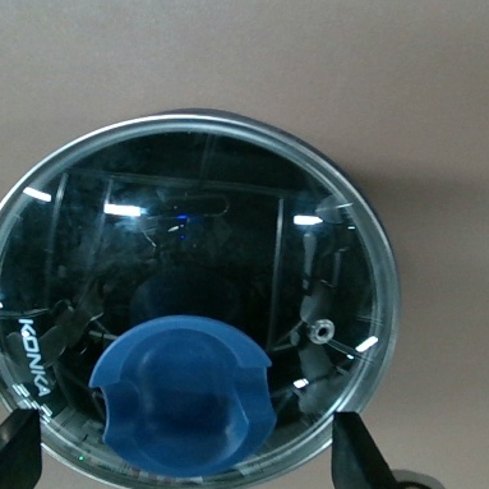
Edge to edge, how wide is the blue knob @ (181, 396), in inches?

2.1

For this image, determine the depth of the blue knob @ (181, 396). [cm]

16.3

